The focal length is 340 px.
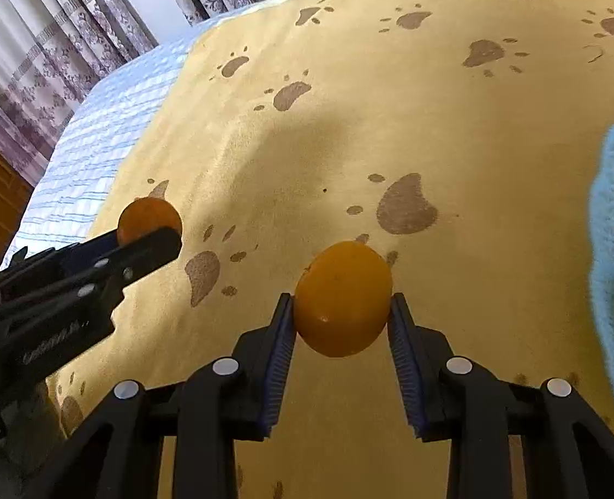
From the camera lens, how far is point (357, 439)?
147mm

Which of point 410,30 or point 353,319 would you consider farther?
point 410,30

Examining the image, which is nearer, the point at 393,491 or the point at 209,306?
the point at 393,491

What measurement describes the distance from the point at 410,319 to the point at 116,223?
1.107ft

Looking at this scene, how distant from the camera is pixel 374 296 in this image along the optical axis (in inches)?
4.29

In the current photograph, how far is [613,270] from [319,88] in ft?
0.92

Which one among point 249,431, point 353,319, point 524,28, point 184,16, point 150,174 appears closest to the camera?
point 249,431

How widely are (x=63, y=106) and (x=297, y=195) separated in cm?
148.6

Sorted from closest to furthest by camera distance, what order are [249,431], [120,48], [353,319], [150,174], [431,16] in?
[249,431]
[353,319]
[431,16]
[150,174]
[120,48]

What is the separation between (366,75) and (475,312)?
22.9 cm

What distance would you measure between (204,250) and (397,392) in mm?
179

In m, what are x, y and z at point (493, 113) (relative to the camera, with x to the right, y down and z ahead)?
(0.127, -0.092, 0.191)

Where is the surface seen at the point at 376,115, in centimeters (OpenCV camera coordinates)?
(5.3, -10.4, 24.3)

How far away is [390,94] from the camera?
9.70 inches

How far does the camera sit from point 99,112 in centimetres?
58.4

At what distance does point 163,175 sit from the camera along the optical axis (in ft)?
1.08

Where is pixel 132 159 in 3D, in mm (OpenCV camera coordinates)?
(-232, -111, 387)

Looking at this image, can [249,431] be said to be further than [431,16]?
No

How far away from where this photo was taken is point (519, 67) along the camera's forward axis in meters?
0.19

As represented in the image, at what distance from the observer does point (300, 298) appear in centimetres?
11.7

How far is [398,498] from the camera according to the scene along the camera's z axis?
121 millimetres

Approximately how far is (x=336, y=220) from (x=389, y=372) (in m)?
0.10

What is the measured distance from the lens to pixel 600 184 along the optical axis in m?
0.10
